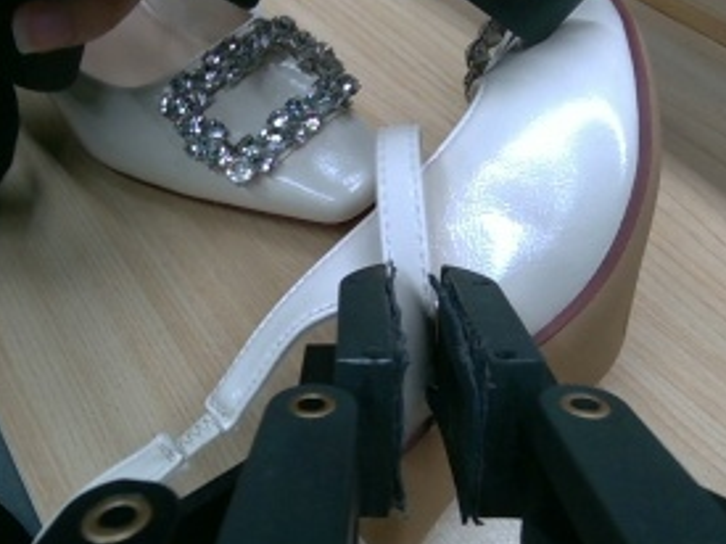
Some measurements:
Report the depth value at point 122,236.
201 mm.
Given the square rhinestone buckle located at 257,91 and point 640,167, return the one closer to the camera.
Point 640,167.
camera to point 558,524 distance pls
63 mm.
camera to point 418,33 distance pls
264 mm.
What's the z-distance of point 62,294 from the camera?
188 mm.
depth check: point 489,30 vs point 51,500, which is farther
Point 51,500.
